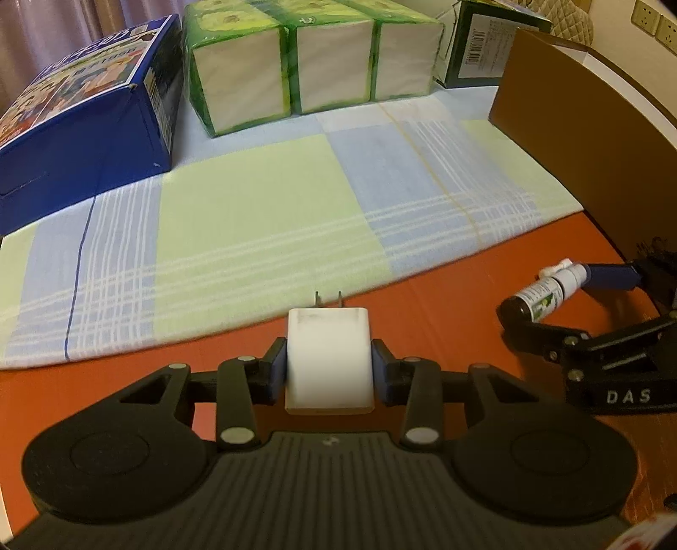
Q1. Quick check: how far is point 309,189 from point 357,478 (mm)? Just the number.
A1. 201

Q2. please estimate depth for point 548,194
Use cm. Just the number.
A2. 23.3

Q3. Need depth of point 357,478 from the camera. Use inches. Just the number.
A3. 1.9

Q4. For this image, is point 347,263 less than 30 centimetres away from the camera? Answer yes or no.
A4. Yes

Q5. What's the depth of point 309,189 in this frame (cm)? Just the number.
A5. 22.4

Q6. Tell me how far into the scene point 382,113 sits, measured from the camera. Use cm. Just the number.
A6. 28.1

